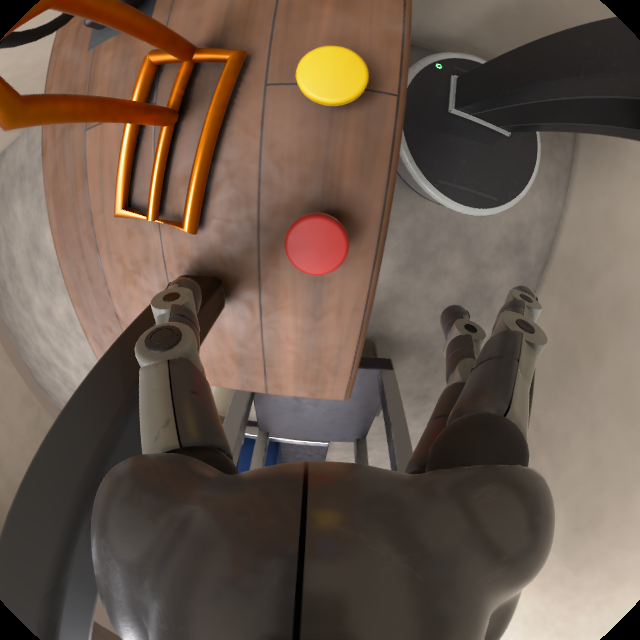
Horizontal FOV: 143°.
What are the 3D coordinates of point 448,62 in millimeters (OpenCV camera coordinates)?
(395, -791, 424)

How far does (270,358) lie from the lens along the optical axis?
1.098 feet

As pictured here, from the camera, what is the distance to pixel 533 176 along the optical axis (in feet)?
1.942

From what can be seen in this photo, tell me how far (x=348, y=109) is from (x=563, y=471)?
1.577 meters

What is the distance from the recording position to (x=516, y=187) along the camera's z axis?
629mm

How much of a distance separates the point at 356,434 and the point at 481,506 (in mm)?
1519

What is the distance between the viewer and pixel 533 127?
1.246ft

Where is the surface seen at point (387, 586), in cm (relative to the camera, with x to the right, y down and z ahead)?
(0.7, 2.7, 1.5)

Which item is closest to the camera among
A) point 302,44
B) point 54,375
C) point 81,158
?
point 302,44

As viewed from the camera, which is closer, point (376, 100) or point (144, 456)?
point (144, 456)

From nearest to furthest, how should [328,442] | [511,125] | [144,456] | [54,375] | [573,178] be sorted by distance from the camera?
[144,456]
[511,125]
[573,178]
[328,442]
[54,375]

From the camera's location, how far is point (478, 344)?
123 mm

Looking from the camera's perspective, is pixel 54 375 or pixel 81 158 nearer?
pixel 81 158

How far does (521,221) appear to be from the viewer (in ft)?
3.020

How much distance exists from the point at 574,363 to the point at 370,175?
1.372 m

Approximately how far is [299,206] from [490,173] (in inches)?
31.57

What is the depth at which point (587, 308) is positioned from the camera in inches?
28.86

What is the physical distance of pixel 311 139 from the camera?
190 millimetres

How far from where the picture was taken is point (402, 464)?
71.1 cm

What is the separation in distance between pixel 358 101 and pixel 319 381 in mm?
340

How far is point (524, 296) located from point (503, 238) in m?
1.240

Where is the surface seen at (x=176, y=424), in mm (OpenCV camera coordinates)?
(-43, 31, 64)

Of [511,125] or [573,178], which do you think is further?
[573,178]
